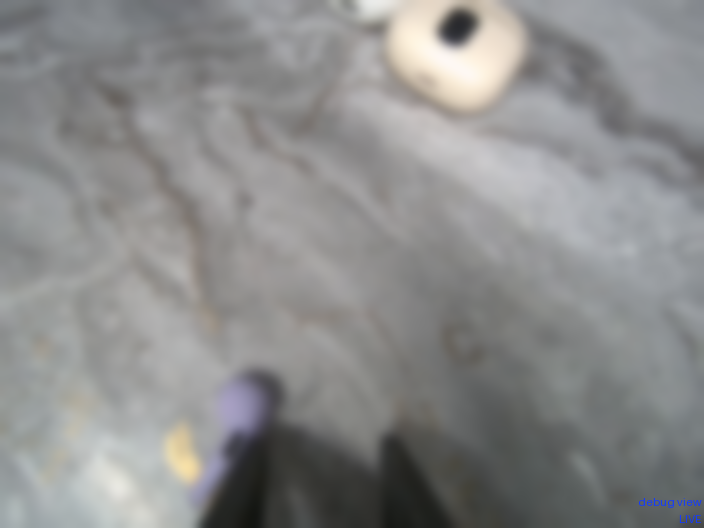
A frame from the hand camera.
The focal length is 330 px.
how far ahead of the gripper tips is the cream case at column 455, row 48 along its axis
3.2 inches.
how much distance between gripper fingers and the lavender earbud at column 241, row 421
1.0 inches.
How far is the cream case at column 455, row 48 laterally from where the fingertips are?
2.0 inches to the right.
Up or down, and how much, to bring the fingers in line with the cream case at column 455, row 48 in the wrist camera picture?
4.0 inches up.
